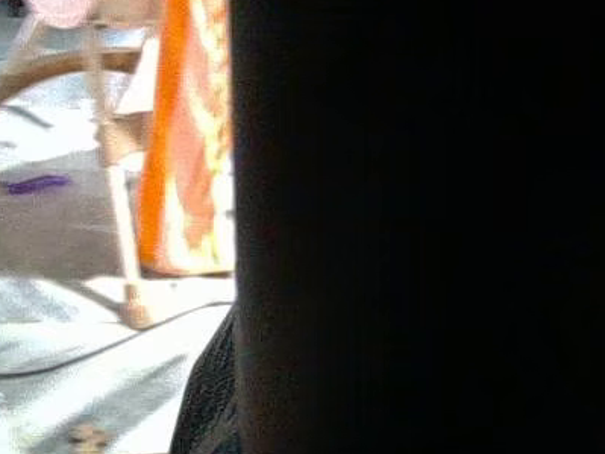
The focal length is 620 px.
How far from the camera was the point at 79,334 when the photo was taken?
4.011 feet

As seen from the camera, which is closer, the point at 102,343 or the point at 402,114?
the point at 402,114

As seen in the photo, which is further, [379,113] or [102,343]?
[102,343]

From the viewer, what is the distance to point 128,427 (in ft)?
3.522

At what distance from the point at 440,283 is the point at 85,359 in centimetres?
122.0

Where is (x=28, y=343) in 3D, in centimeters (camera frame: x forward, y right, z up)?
(117.5, -52.0, -22.0)

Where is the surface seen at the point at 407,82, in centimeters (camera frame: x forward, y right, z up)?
(4.9, 0.8, 1.2)

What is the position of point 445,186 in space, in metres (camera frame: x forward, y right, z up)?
(0.051, 0.012, 0.003)

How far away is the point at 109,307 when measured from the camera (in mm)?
1305

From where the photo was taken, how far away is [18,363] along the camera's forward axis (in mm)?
1134

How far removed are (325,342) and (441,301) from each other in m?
0.012

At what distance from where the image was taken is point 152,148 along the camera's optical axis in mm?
1256

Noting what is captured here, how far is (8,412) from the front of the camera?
104.6 centimetres

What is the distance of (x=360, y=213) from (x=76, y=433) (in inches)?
43.41

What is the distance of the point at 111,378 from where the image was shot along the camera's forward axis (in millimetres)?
1151

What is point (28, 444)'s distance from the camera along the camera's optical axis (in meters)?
1.004

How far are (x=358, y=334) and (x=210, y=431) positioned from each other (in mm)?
27

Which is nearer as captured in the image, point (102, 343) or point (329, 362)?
point (329, 362)

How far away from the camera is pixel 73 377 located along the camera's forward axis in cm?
113.5
